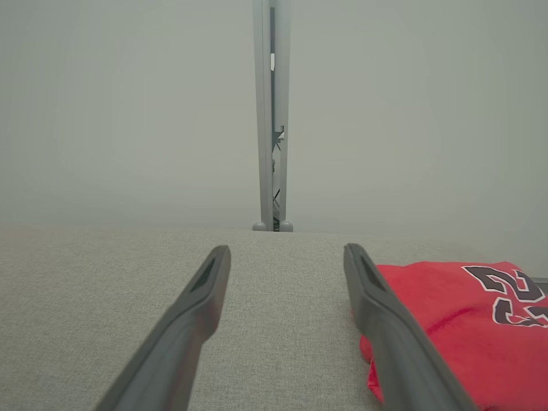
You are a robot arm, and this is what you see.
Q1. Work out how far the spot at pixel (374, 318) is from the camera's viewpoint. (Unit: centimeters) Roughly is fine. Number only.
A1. 8

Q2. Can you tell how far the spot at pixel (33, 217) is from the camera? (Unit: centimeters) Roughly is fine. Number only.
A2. 83

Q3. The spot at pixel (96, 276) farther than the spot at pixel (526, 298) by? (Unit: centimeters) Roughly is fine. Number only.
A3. 9

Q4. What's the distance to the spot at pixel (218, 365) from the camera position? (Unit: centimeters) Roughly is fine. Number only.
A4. 25

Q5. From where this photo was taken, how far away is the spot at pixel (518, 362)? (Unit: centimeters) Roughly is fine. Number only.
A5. 20

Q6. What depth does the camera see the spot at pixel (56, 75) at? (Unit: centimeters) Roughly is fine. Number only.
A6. 69

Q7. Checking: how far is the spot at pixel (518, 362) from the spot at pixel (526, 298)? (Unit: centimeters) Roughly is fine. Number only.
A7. 11

